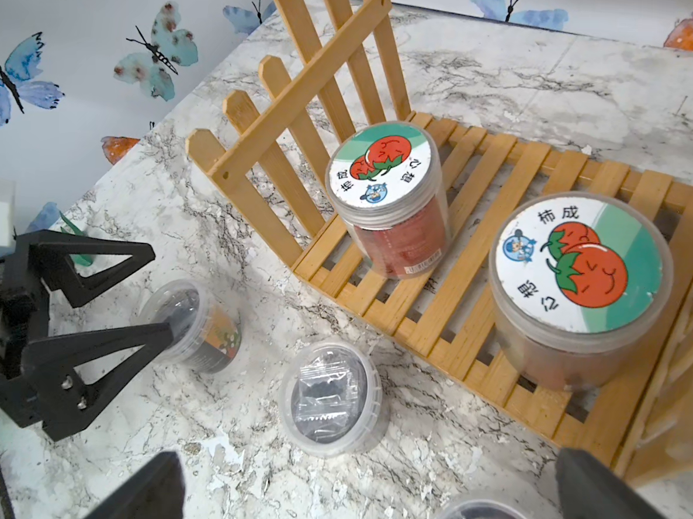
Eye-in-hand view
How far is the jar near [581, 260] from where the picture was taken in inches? 7.9 inches
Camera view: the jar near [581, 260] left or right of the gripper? right
